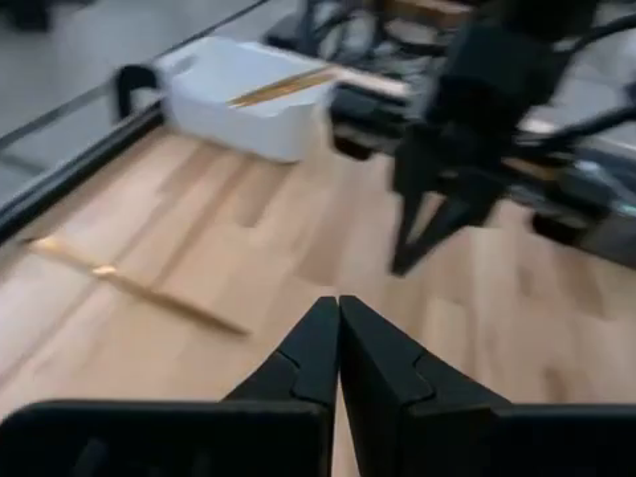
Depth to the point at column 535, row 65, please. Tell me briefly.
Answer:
22.5 cm, roughly.
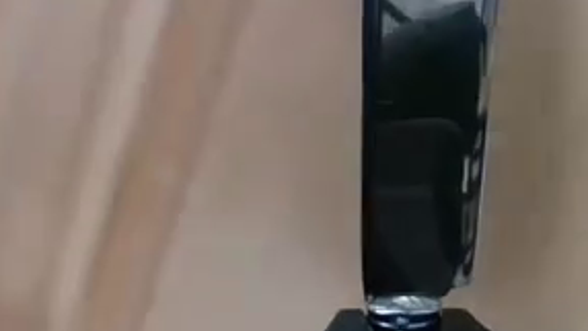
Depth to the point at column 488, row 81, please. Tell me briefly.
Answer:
8.6 cm, roughly.
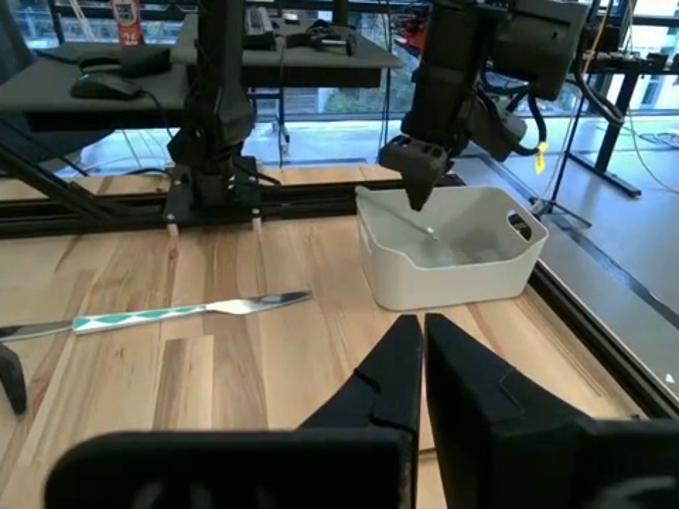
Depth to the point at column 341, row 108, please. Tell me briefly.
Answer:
359.8 cm, roughly.
